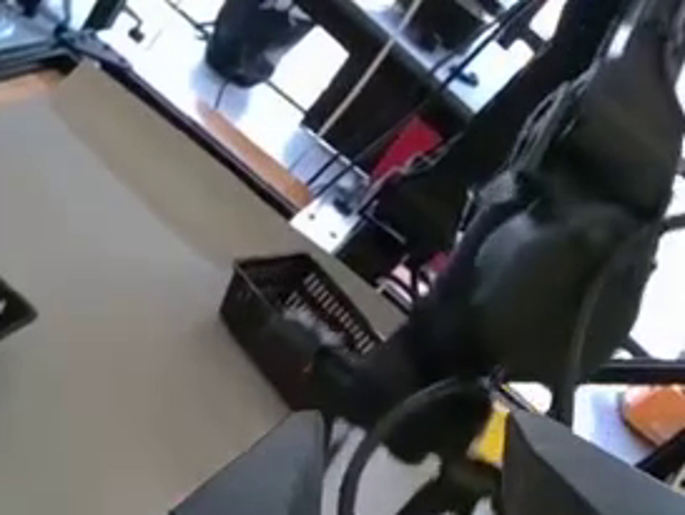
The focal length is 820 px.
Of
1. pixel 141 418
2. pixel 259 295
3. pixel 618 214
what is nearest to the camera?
pixel 618 214

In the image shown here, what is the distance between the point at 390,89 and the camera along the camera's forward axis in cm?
115.0

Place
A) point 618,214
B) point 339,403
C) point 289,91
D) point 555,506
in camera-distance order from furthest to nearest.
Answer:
point 289,91 → point 339,403 → point 618,214 → point 555,506

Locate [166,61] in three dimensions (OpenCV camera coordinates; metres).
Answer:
(-0.646, -0.713, 3.005)

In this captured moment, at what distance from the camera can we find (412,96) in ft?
3.727

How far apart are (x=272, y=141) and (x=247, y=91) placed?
330 millimetres

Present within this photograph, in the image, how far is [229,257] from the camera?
0.732 meters

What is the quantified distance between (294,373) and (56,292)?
189mm

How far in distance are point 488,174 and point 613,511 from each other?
2.221ft

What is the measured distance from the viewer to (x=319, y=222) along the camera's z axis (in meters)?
0.860

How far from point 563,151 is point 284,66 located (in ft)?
10.129

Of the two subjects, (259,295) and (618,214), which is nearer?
(618,214)

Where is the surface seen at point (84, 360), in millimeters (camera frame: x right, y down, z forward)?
(-173, 69, 535)

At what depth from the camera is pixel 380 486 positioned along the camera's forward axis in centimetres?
62.6

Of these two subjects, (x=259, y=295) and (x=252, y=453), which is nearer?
(x=252, y=453)

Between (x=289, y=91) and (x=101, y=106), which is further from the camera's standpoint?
(x=289, y=91)

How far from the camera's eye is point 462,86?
1.155 meters

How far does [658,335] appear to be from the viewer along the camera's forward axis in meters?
3.429

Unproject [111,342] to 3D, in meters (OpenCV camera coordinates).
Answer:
(-0.162, 0.060, 0.563)

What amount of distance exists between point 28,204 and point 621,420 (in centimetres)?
299.6

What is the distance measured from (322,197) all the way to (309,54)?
2.525 meters

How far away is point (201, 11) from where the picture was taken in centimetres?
341.1

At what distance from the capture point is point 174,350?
601 mm
